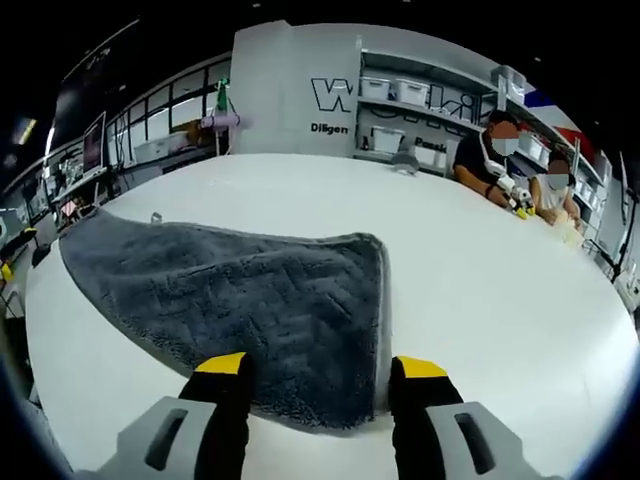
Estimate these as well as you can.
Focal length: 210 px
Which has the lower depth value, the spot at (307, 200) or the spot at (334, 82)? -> The spot at (307, 200) is nearer.
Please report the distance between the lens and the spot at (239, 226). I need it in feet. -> The spot at (239, 226) sits about 0.9 ft away.
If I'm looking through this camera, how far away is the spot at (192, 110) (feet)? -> Approximately 8.8 ft.
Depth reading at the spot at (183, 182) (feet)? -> It's 1.7 ft away.
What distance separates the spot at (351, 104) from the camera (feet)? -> It's about 6.5 ft away.
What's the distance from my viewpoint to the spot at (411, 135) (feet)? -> The depth is 6.3 ft.
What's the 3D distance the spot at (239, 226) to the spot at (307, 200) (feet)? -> About 0.5 ft, straight-line.
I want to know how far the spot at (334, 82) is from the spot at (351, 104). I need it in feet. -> About 1.2 ft apart.
